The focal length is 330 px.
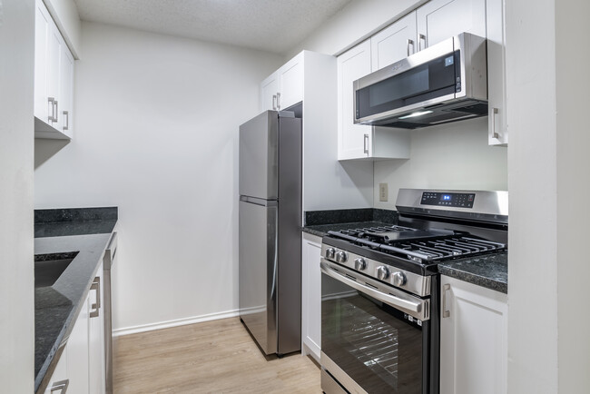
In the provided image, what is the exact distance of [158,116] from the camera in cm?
279

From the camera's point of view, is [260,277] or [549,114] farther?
[260,277]

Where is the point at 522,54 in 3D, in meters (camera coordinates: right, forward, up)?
(0.48, 0.71, 0.30)

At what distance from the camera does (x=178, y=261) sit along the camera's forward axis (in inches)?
113

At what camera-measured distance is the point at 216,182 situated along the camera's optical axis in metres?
2.99

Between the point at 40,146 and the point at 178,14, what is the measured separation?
140 centimetres

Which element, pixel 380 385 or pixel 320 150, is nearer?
pixel 380 385

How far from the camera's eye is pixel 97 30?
8.51ft

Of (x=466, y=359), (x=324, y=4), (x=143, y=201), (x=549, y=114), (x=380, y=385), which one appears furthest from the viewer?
(x=143, y=201)

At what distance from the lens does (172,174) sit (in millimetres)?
2838

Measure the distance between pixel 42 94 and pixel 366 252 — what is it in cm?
183

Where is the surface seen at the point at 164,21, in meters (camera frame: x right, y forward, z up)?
(-1.00, 2.56, 1.35)

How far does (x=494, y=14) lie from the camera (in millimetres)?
1432

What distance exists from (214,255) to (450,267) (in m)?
2.20

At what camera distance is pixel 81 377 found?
1.00 metres

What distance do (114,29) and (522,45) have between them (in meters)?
2.89

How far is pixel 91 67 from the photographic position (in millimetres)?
2582

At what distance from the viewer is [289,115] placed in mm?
2363

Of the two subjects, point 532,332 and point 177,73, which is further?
point 177,73

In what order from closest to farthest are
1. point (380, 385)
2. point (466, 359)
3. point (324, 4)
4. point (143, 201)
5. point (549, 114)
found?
1. point (549, 114)
2. point (466, 359)
3. point (380, 385)
4. point (324, 4)
5. point (143, 201)

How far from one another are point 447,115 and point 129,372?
250 centimetres

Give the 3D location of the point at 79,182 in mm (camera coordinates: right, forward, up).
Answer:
(-1643, 2553, 107)

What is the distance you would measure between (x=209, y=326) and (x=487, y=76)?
8.77 ft
